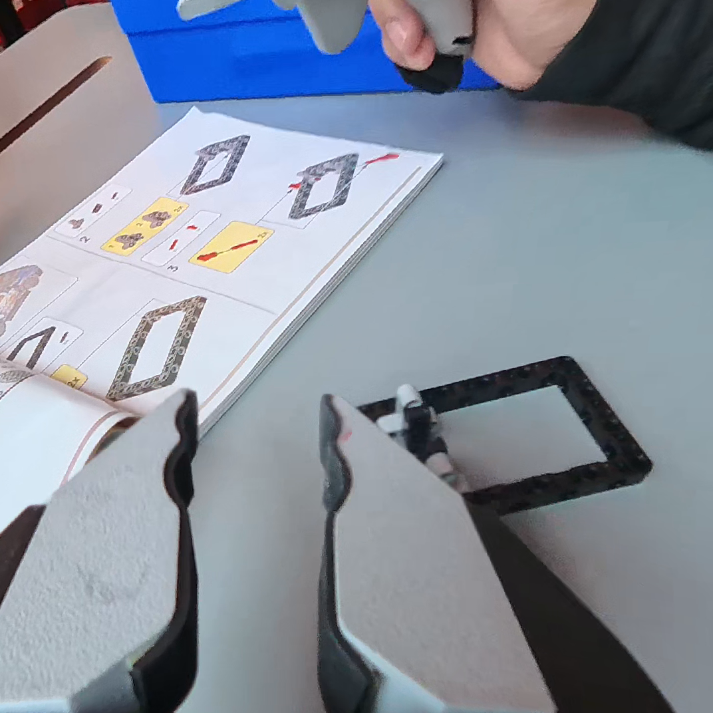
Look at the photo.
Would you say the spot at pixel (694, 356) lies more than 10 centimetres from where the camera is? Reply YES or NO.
YES
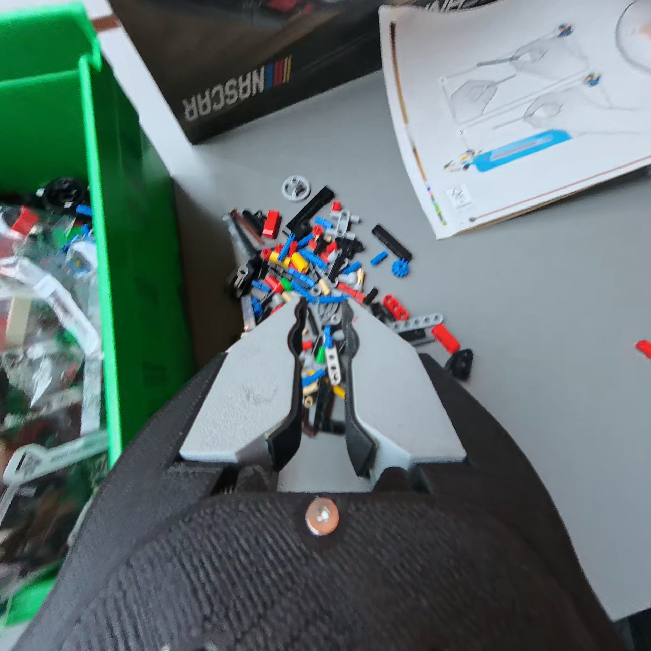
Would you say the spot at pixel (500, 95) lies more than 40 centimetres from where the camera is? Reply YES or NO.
NO
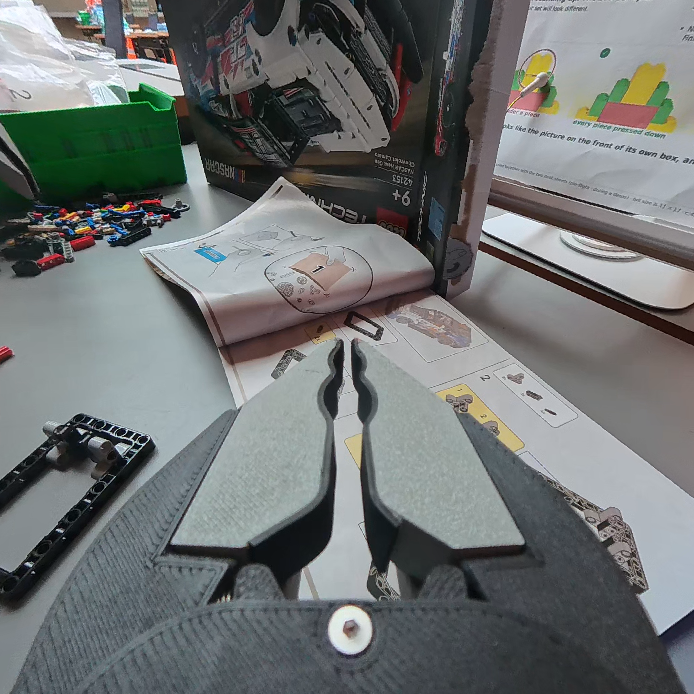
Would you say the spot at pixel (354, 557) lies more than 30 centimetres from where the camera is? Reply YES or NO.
NO
